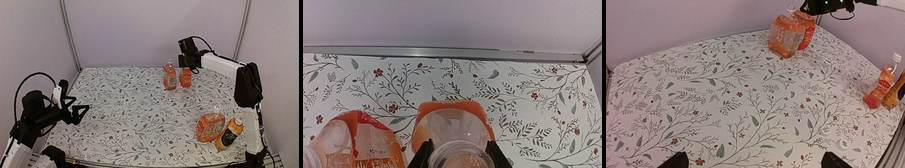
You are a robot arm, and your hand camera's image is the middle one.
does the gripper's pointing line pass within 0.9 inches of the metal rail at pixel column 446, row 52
no
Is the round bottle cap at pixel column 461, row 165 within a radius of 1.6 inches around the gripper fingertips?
yes
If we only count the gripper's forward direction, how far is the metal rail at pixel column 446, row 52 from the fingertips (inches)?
9.9 inches in the pointing direction.
